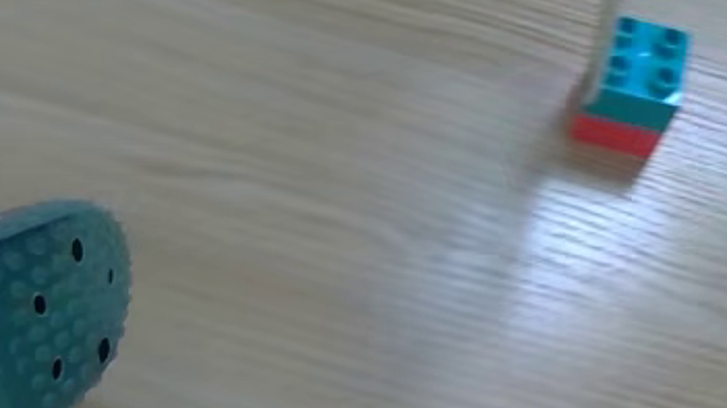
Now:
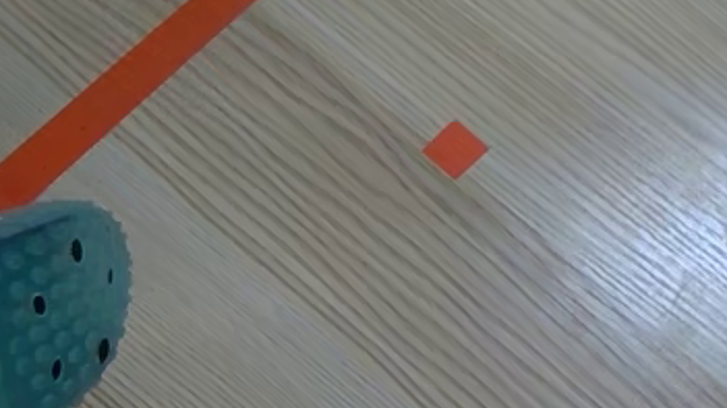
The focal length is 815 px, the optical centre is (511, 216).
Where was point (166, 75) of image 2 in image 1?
out of view
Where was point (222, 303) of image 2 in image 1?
out of view
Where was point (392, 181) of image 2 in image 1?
out of view
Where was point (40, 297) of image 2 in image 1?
on the gripper
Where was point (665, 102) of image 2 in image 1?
[128, 151]
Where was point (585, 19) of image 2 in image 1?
[4, 94]
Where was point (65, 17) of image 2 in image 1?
out of view
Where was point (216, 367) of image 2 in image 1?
out of view
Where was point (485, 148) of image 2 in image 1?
out of view
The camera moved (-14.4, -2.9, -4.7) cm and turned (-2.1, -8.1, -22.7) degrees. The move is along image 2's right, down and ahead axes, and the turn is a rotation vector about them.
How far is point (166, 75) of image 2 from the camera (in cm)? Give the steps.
Same point in image 1: out of view, so can't triangulate
Depth by eye ≈ 32.8 cm
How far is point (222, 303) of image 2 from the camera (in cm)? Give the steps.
Same point in image 1: out of view, so can't triangulate
Depth by eye ≈ 30.7 cm
